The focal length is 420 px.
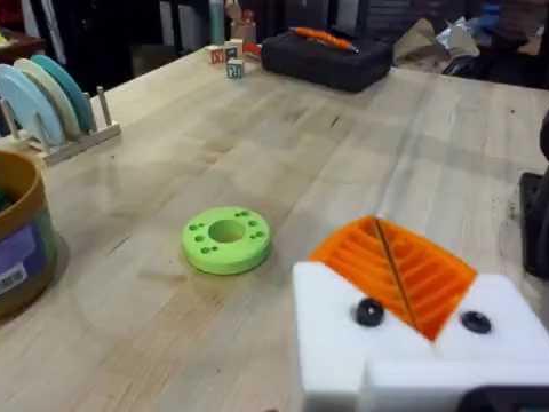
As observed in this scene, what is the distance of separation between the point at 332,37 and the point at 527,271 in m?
0.62

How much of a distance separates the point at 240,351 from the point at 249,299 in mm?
54

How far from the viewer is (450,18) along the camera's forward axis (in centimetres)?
179.5

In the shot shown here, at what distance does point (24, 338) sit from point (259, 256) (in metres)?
0.20

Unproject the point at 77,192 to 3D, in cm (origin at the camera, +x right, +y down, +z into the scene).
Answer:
(-23.9, -1.6, 50.5)

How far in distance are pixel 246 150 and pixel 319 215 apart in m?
0.18

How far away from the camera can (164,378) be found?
0.31 metres

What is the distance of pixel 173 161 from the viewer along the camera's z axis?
1.863 ft

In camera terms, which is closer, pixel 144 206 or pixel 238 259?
pixel 238 259

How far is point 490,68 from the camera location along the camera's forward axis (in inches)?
65.53

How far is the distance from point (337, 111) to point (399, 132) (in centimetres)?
11.7

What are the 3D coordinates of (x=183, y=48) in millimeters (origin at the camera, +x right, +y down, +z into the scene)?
(-607, -1048, 2793)

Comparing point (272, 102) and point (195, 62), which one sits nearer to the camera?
point (272, 102)

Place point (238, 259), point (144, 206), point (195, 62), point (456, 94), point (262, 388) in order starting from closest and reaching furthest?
point (262, 388), point (238, 259), point (144, 206), point (456, 94), point (195, 62)

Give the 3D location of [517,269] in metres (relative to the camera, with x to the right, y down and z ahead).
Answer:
(0.240, 0.063, 0.411)

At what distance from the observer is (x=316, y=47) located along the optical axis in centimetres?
83.8

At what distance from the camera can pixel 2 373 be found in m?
0.31

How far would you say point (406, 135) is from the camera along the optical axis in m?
0.65

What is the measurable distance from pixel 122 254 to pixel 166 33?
8.856ft

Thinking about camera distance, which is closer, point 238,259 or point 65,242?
point 238,259

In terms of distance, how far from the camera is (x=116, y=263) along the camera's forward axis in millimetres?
405

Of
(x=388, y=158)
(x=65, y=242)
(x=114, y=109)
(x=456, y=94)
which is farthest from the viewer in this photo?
(x=456, y=94)

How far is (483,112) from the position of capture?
721 millimetres
